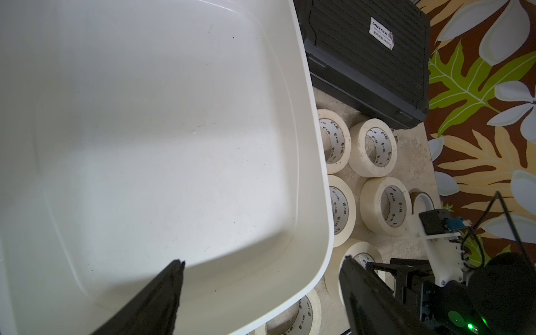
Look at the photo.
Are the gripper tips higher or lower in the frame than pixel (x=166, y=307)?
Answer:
The gripper tips are higher in the frame.
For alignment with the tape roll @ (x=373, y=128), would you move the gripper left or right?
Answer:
right
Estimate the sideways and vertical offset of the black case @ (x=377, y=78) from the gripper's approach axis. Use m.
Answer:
Go 0.214 metres to the right and 0.064 metres up.
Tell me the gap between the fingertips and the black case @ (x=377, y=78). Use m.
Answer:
Approximately 0.397 metres.
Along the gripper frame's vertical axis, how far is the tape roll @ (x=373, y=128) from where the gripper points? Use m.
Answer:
The up/down move of the end effector in its own frame that lines it up with the tape roll @ (x=373, y=128) is 0.029 metres down.
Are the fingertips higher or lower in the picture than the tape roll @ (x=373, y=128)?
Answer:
The fingertips are lower in the picture.
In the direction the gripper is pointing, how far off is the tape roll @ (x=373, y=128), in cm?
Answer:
Still 33.1 centimetres.
